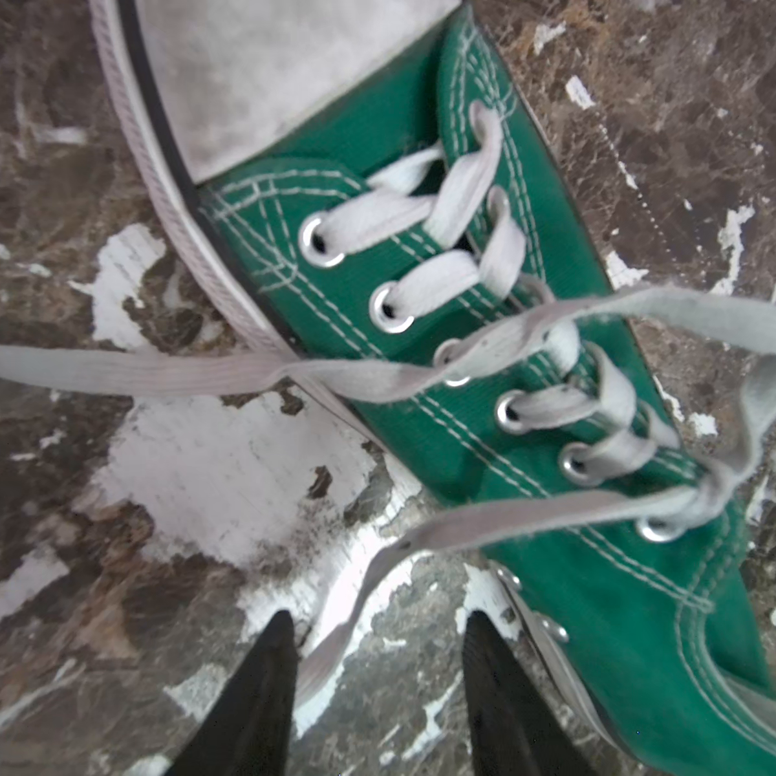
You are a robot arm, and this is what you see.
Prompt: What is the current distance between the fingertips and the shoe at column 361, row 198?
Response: It's 8.5 cm.

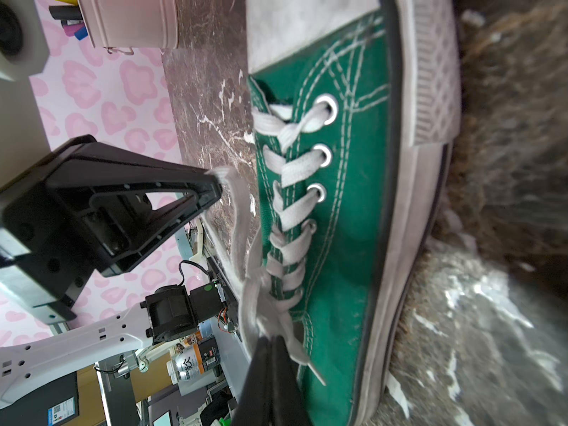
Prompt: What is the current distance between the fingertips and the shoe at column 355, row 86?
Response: It's 9.5 cm.

